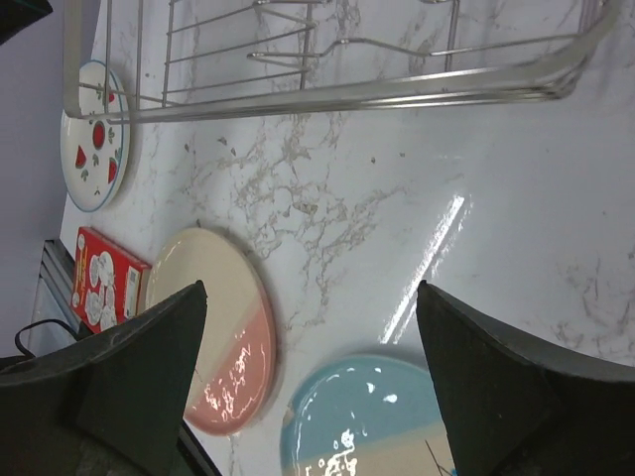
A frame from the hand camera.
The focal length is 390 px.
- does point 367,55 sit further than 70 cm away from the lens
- Nope
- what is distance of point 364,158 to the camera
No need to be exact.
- 28 cm
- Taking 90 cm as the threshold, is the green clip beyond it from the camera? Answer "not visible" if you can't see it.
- not visible
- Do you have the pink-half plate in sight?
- Yep
